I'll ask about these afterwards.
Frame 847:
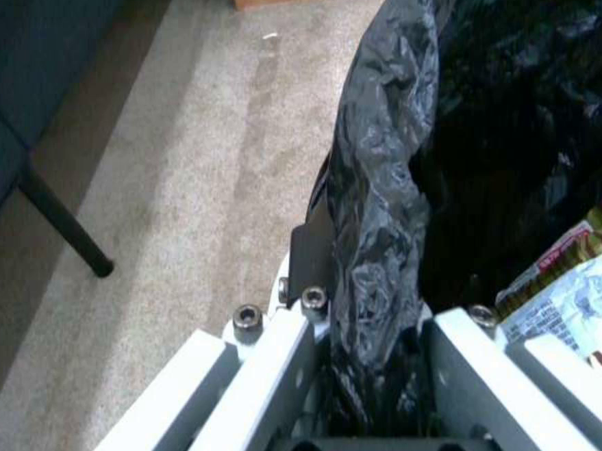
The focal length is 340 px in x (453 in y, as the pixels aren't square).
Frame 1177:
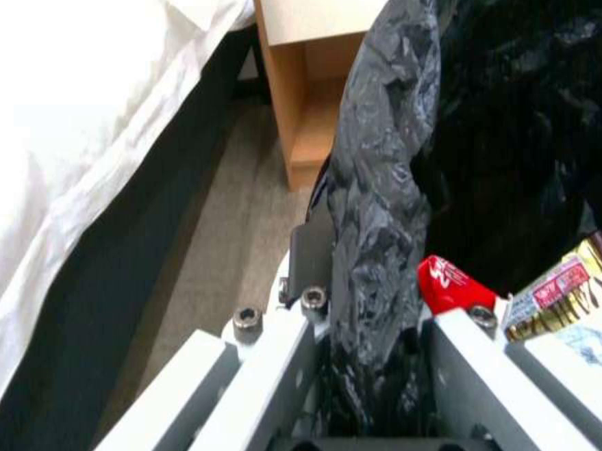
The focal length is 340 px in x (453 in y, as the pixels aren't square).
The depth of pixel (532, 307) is 22.6 cm.
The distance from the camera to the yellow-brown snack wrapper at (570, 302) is 21.1 cm.
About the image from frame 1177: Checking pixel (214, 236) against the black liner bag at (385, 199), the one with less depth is the black liner bag at (385, 199).
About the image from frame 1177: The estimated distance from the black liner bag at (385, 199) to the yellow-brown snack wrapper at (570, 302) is 20.0 cm.
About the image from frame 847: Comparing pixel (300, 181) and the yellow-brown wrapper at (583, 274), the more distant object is pixel (300, 181).
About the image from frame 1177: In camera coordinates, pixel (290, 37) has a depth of 62.5 cm.
